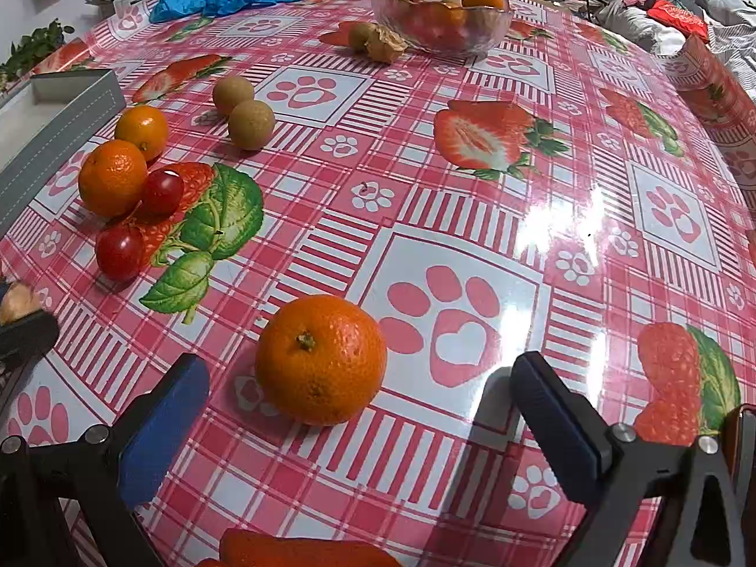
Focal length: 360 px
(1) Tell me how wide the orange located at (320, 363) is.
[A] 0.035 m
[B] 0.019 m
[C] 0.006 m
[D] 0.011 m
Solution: [A] 0.035 m
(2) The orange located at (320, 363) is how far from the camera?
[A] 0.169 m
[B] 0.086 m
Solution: [B] 0.086 m
